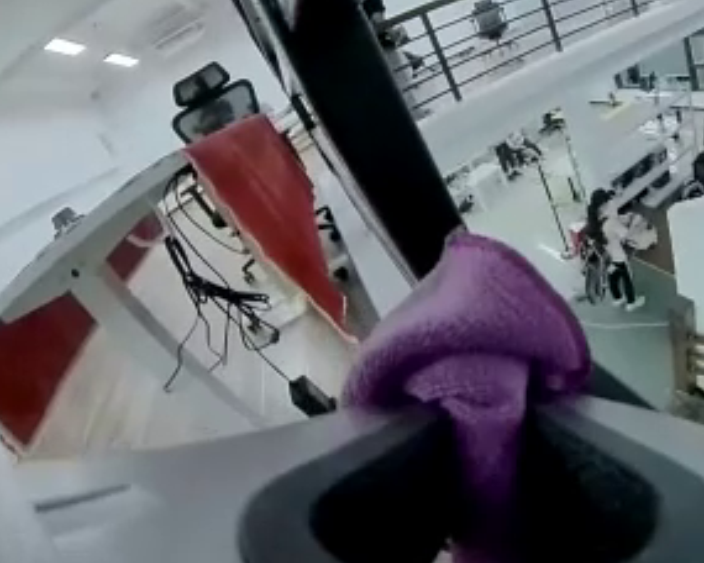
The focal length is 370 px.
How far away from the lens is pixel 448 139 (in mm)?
2695

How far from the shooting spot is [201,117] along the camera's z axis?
1.99 meters

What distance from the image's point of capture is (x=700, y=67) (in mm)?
4330

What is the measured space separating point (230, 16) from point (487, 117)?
234.08 inches

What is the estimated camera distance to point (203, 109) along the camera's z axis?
1979 mm

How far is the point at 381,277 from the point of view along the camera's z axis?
1.29m

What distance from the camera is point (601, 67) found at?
8.347 feet

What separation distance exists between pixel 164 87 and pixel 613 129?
299.52 inches

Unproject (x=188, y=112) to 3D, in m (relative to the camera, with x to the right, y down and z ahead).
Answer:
(-0.939, -0.863, 1.977)

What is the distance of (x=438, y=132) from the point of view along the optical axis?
8.716ft

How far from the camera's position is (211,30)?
20.196 ft

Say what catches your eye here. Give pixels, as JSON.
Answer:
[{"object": "purple cloth", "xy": [465, 327]}]

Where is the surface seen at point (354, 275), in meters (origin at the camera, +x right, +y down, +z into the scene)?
(0.008, -0.024, 1.553)

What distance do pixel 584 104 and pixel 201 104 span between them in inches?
130.92
